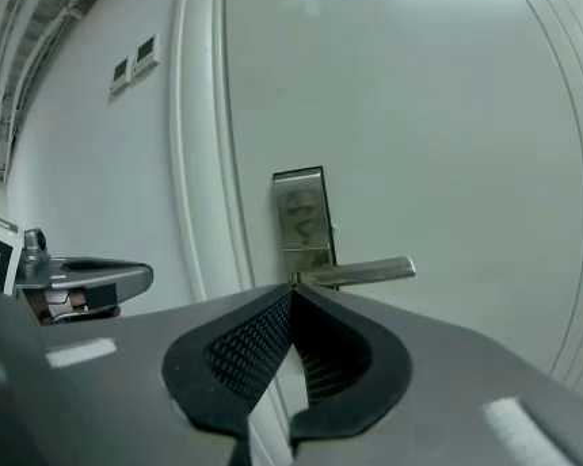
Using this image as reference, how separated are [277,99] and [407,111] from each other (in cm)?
17.0

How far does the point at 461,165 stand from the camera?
19.1cm

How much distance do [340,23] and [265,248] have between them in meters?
0.338

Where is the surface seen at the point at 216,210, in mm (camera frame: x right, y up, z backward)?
(-114, 31, -299)

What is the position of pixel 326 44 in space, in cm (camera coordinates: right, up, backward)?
(4.6, 24.8, -19.7)

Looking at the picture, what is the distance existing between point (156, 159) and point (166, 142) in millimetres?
39

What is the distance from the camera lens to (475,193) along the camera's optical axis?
0.632 ft

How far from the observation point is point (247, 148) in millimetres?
265

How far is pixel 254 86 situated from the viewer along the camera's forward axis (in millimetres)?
240

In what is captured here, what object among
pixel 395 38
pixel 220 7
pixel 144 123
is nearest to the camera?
pixel 395 38

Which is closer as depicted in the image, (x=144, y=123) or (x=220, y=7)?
(x=220, y=7)

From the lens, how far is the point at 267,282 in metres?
0.302

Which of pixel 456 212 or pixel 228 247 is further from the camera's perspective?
pixel 228 247

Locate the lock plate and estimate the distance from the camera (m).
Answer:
(301,220), 0.256 m

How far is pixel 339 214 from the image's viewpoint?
0.248m

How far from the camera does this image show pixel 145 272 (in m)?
0.184

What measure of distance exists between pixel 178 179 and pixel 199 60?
20.5 centimetres

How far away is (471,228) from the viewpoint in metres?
0.204
